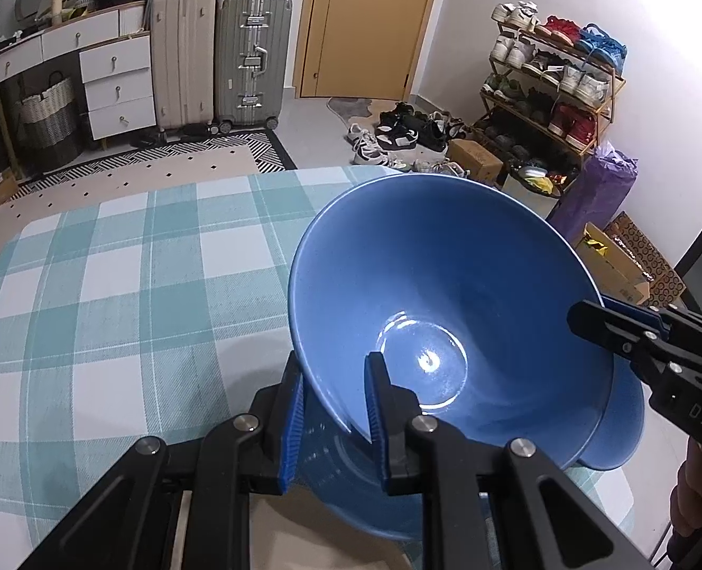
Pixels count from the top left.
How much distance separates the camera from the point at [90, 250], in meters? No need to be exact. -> 0.35 meters
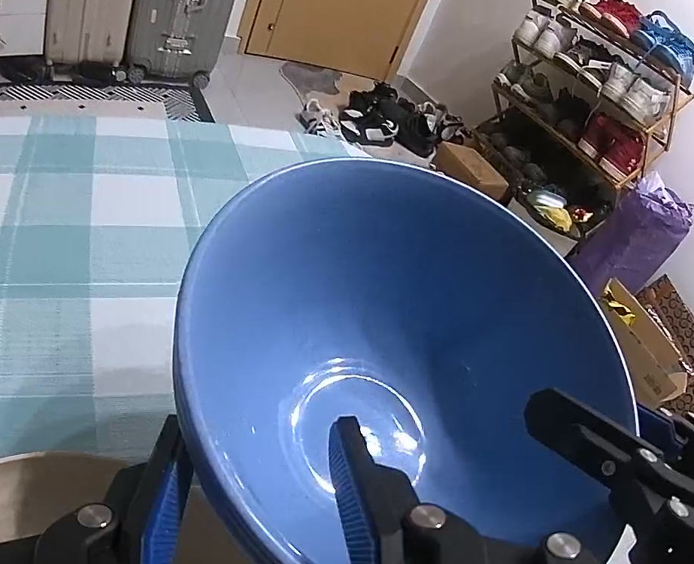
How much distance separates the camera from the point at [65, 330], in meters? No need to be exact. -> 0.28 meters
